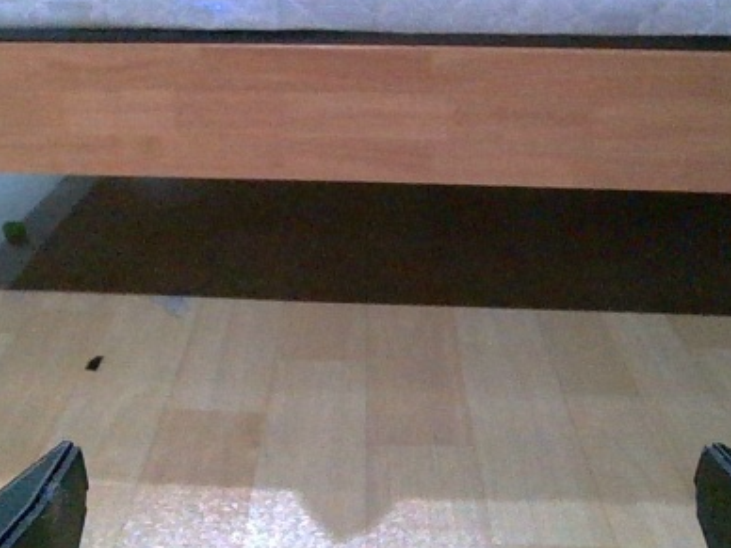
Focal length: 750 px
[request] The spot at pixel (270, 501) — depth, in centimeters?
[reply] 82.4
[request] Which one is deeper in the image, the spot at pixel (477, 383) or the spot at pixel (31, 14)?
[reply] spot at pixel (477, 383)
[request] Tell me the distance from the viewpoint to the spot at pixel (592, 46). Measure in centimeters.
[reply] 87.6
[request] camera to the spot at pixel (632, 400) distance pls
Measure in centimeters.
[reply] 100.4
[request] Could you figure out which of the spot at pixel (392, 400) and the spot at pixel (221, 547) is farther away?
[reply] spot at pixel (392, 400)
